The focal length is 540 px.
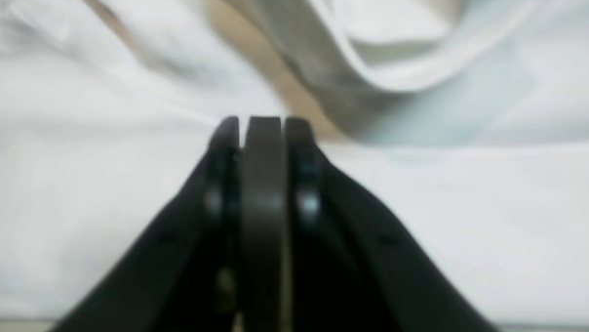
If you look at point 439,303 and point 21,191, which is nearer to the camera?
point 439,303

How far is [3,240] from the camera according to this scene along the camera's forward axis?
0.587 ft

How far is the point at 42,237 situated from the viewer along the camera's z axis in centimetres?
17.4

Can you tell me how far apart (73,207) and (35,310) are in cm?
3.8

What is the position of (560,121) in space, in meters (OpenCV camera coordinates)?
(0.064, -0.010, 0.132)

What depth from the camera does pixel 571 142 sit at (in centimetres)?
13.1

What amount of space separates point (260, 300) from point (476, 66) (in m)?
0.081

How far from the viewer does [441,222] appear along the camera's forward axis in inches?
5.45

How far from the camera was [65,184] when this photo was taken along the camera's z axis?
0.172 meters

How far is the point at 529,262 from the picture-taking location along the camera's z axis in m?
0.132

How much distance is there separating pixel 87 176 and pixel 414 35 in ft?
0.354

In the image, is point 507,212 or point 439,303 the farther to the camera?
point 507,212

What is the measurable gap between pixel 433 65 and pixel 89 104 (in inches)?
4.14

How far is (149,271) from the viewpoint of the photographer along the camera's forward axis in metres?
0.074

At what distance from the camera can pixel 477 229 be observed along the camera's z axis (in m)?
0.136

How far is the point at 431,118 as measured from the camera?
139mm

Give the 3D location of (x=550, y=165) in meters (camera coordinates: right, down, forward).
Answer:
(0.062, 0.000, 0.132)

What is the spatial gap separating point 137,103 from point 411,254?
0.365 ft

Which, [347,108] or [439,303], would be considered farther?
[347,108]

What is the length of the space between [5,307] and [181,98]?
9.7cm

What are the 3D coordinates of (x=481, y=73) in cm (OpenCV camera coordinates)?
(4.6, -2.2, 13.5)
